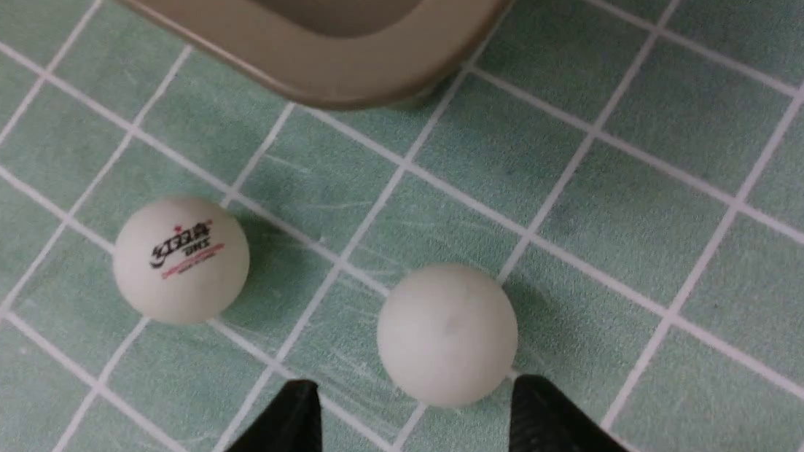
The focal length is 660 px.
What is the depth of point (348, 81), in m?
0.136
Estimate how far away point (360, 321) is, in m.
0.215
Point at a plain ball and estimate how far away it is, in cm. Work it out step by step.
Pixel: (446, 321)
Endpoints: (447, 264), (447, 407)
Span in pixels = 407 - 264 = 143 px
True span ~ 3.9 cm
Depth = focal length * true span / span in pixels = 660 * 3.9 / 143 = 18.0 cm
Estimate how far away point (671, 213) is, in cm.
20.5
